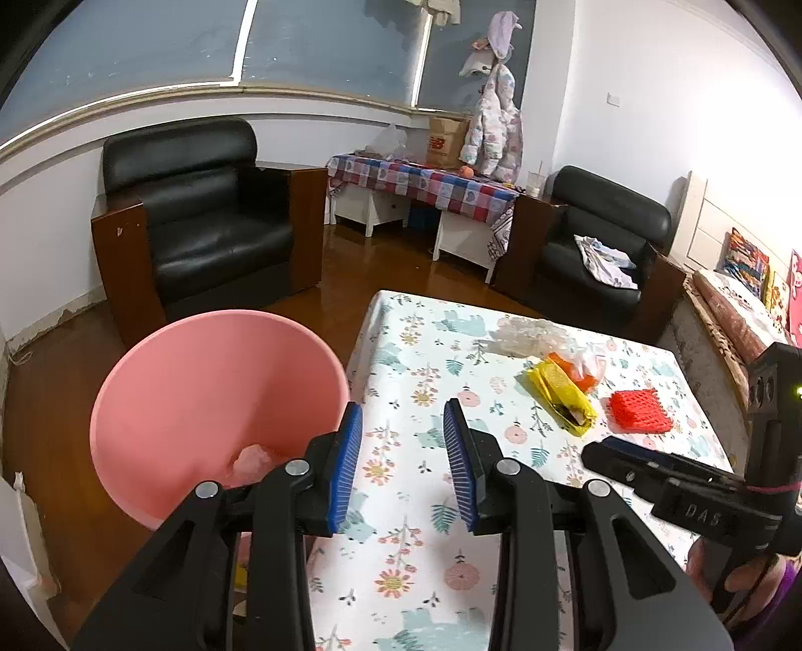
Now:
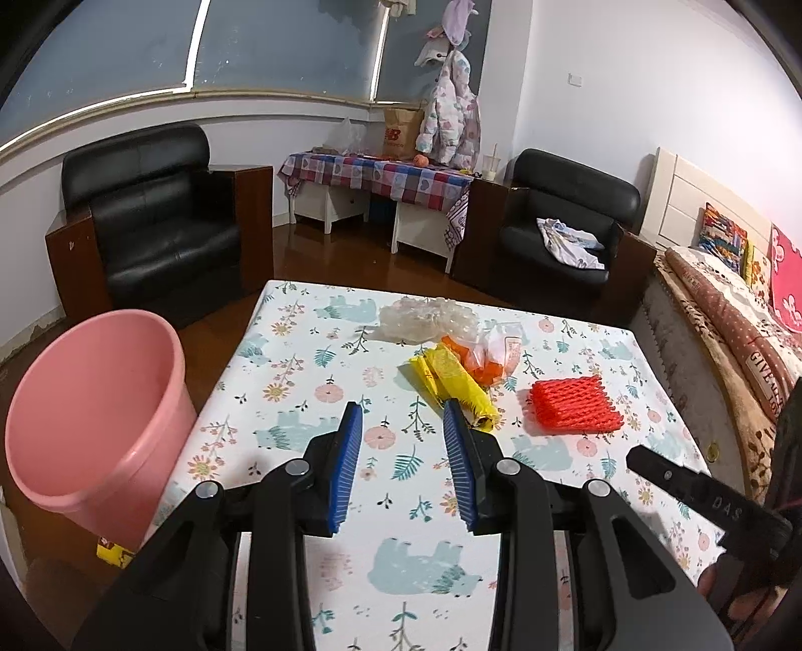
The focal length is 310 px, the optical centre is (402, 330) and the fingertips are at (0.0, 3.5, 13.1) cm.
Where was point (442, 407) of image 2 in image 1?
[554, 410]
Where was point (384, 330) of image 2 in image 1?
[501, 345]
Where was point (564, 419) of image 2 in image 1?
[636, 421]
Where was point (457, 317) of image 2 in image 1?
[556, 336]
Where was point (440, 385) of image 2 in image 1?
[553, 392]
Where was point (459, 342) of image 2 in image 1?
[563, 358]
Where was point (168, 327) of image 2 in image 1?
[304, 330]
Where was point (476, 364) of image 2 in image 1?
[580, 376]
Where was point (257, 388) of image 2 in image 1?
[406, 394]
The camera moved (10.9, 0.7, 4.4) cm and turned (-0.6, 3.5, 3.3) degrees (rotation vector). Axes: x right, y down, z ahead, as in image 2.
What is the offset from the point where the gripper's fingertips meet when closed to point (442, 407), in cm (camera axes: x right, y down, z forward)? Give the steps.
Same point in image 1: (554, 410)
Lens distortion: too large to triangulate
Depth ~ 25.0 cm
Right of the camera ~ 3.3 cm
Down from the camera ~ 6.4 cm
From the fingertips = (right, down, depth) - fingertips = (3.3, 6.4, 25.0) - (0.0, 3.5, 13.1) = (3.3, 2.9, 11.9) cm
Is that point where the fingertips would close? no
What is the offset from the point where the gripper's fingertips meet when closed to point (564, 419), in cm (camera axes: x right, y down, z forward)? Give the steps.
Same point in image 1: (636, 421)
Lens distortion: too large to triangulate
Depth ~ 22.2 cm
Right of the camera ~ 13.3 cm
Down from the camera ~ 7.4 cm
From the fingertips = (right, down, depth) - fingertips = (13.3, 7.4, 22.2) - (0.0, 3.5, 13.1) = (13.3, 3.9, 9.1) cm
Is that point where the fingertips would close? no
